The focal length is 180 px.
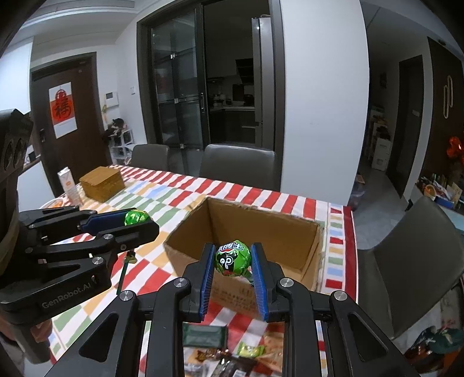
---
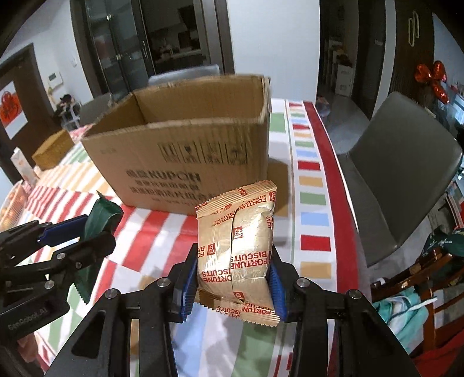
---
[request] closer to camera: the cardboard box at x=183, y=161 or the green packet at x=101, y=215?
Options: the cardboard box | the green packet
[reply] the green packet
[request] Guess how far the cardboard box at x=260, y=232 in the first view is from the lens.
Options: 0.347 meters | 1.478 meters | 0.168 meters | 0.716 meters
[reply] 0.347 meters
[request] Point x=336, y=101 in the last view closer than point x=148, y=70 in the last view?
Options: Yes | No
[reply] No
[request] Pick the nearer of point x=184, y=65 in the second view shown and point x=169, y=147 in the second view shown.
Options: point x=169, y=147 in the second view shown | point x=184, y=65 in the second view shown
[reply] point x=169, y=147 in the second view shown
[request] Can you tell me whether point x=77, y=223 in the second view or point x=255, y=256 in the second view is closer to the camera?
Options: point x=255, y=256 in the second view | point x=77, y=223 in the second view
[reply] point x=255, y=256 in the second view
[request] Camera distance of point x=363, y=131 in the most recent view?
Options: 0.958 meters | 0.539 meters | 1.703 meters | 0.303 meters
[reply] 1.703 meters
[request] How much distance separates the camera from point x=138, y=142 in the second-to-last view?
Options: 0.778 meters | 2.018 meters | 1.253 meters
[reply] 2.018 meters
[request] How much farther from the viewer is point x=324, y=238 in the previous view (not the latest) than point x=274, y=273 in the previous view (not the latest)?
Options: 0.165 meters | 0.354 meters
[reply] 0.354 meters
